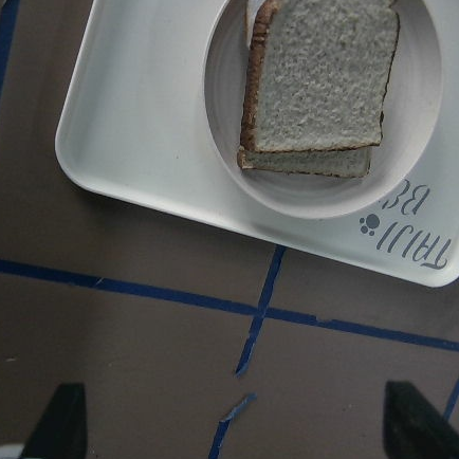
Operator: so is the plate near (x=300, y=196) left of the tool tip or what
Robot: No.
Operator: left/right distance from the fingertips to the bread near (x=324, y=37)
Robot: Around 7.3 centimeters right.
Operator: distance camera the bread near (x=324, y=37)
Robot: Looks like 32.4 centimeters.
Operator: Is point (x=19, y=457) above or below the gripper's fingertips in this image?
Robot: In the image, point (x=19, y=457) is below the gripper's fingertips.
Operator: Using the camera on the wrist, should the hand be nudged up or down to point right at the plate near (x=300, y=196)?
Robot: Direction: up.
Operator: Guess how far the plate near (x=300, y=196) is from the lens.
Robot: That's 39.2 centimeters.
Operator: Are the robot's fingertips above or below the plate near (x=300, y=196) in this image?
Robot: In the image, the robot's fingertips are below the plate near (x=300, y=196).
